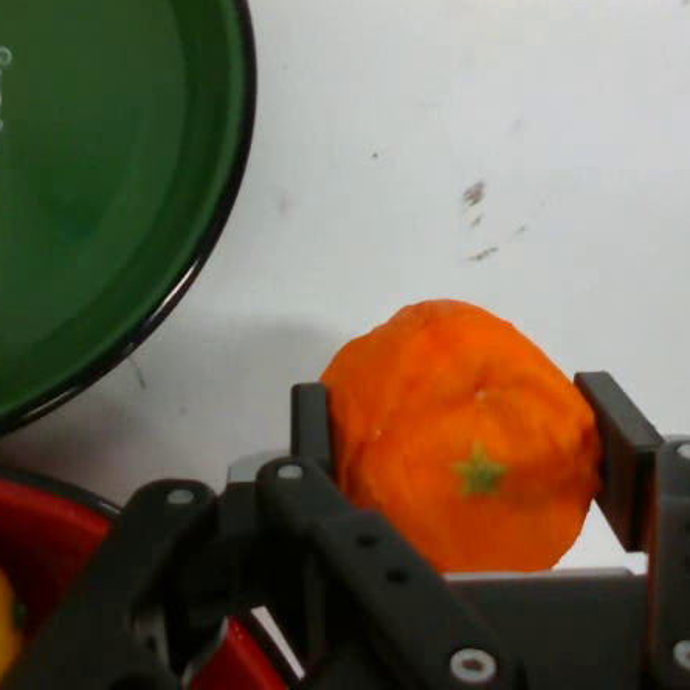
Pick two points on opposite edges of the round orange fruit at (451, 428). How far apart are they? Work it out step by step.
Real span ≈ 5.9 cm
Edges: (346, 345), (579, 530)
Span in pixels = √((579 - 346)² + (530 - 345)²) = 298 px
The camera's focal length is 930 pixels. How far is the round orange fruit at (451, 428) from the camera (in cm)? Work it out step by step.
Depth = focal length · real span / span in pixels = 930 · 5.9 / 298 = 18.4 cm
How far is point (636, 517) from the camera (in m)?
0.162
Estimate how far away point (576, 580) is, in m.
0.116
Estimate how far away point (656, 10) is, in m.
0.321
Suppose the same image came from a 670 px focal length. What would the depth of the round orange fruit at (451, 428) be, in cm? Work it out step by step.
Depth = focal length · real span / span in pixels = 670 · 5.9 / 298 = 13.3 cm
